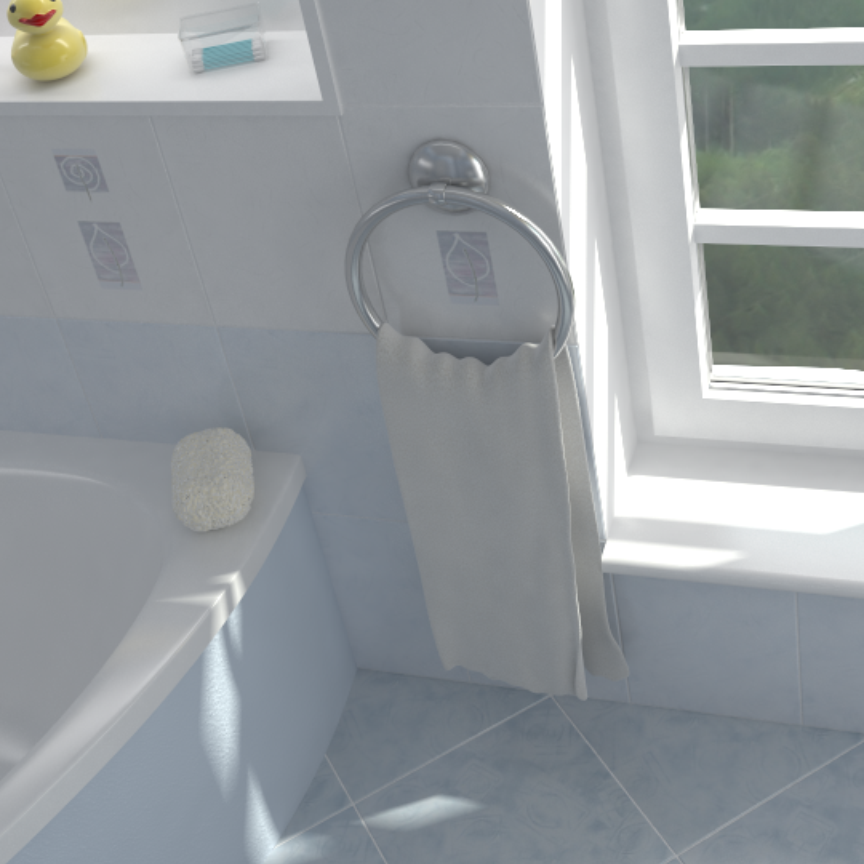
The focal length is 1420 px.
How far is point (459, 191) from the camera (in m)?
1.684
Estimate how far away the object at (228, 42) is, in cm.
178.3
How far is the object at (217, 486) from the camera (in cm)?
193.2
